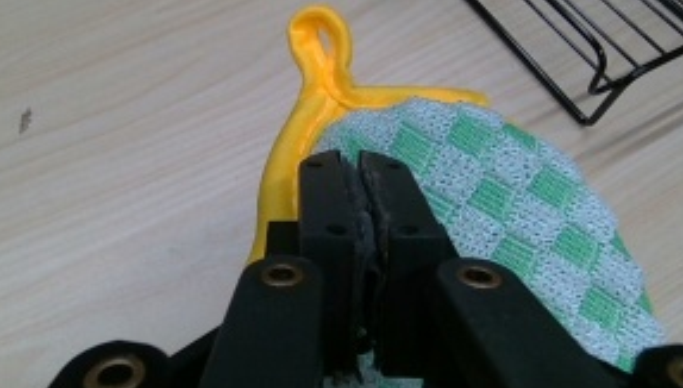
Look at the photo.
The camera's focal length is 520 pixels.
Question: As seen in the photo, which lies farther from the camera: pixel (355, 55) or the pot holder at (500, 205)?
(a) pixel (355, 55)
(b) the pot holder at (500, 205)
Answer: a

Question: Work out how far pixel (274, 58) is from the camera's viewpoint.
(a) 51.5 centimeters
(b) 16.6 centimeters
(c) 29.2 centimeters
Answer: c

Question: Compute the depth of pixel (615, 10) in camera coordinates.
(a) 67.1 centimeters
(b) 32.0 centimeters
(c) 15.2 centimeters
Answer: b

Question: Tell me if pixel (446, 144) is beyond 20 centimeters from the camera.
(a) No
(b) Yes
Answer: a

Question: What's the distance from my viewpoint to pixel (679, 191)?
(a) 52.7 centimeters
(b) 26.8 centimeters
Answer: b

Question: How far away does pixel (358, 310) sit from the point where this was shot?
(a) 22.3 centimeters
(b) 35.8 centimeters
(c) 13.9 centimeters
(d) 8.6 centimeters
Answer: d

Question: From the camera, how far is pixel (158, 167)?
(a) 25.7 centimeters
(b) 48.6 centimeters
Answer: a

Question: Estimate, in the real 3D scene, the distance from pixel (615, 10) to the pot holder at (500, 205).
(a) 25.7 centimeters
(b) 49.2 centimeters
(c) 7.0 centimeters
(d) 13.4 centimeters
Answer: a

